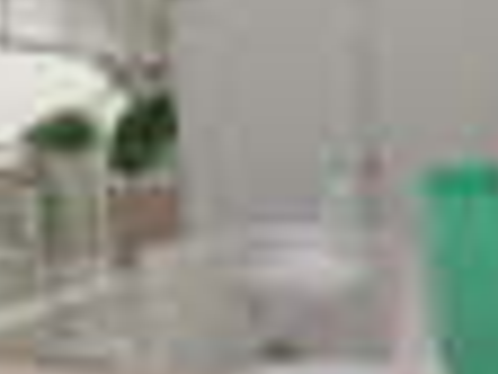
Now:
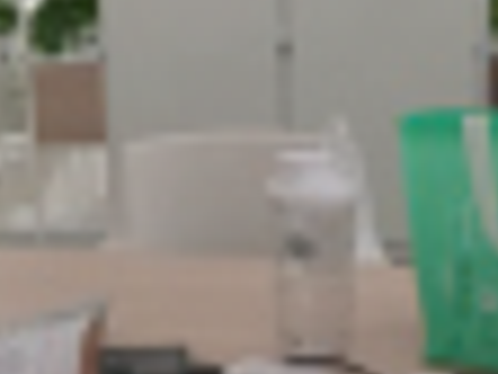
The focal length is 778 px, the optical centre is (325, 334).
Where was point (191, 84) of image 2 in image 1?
[272, 207]
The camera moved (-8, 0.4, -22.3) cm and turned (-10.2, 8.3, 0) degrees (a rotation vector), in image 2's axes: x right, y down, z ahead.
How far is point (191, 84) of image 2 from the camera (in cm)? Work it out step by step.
Match in image 1: (272, 207)
Lens distortion: too large to triangulate
Estimated depth ≈ 289.6 cm
